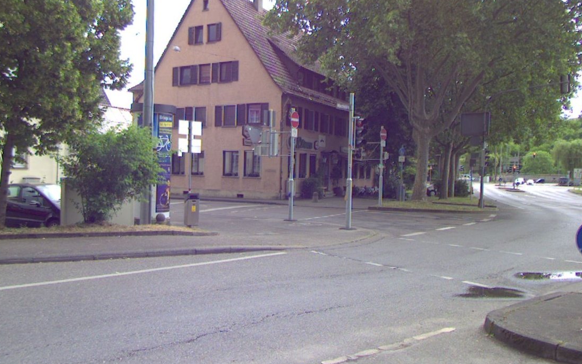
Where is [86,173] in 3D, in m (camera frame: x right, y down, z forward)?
(-4.64, -0.20, 11.35)

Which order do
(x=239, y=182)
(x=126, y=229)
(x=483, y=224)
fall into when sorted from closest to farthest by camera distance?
1. (x=126, y=229)
2. (x=483, y=224)
3. (x=239, y=182)

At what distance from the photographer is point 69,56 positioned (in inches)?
440

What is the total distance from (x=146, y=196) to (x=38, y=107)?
520cm

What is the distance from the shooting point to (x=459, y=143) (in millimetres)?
55251

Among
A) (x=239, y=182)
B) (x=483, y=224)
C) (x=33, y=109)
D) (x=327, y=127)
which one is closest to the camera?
(x=33, y=109)

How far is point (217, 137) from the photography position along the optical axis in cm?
3439

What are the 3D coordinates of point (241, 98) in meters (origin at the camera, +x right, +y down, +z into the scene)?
(-3.23, -5.23, 33.57)

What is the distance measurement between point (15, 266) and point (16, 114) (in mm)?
4839

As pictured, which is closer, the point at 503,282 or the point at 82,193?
the point at 503,282

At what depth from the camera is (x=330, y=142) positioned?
132 ft

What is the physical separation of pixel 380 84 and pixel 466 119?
6.00 meters

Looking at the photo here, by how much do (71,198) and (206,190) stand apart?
2324 cm

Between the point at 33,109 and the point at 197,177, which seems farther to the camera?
the point at 197,177

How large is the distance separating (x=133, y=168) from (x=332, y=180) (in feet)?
96.7

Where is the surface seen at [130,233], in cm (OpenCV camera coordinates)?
(-342, 106, 1073)

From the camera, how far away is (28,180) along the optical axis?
2324 centimetres

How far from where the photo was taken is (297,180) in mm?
35263

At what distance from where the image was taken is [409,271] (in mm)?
8900

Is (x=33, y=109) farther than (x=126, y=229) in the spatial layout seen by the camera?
No

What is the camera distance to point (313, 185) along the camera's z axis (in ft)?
114

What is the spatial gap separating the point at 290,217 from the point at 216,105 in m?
17.4

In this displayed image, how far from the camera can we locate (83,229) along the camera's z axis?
10564 mm
